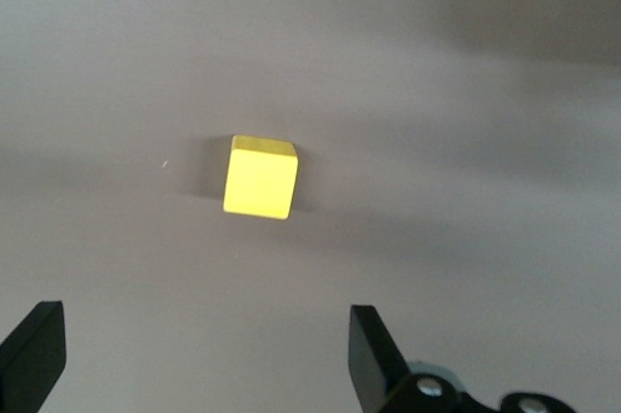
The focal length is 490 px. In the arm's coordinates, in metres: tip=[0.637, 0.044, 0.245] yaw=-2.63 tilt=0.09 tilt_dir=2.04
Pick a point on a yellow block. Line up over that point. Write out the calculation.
Yellow block: pixel (261, 177)
Spot straight below the gripper: (227, 167)
Gap right in the image ~ 0.026 m
Gap up in the image ~ -0.007 m
Image right, in the arm's axes = (cos(yaw), sin(yaw)) = (cos(-2.63), sin(-2.63)) = (-0.872, -0.490)
Image up, in the arm's axes = (-sin(yaw), cos(yaw)) = (0.490, -0.872)
Move = gap right * image right + gap up * image up = 0.026 * (-0.872, -0.490) + (-0.007) * (0.490, -0.872) = (-0.026, -0.007) m
New position = tip + move = (0.637, 0.044) + (-0.026, -0.007) = (0.611, 0.037) m
Length of the move = sqrt((-0.026)**2 + (-0.007)**2) = 0.027 m
Lined up before moving (within 0.02 m)? 0.027 >= 0.02, so no
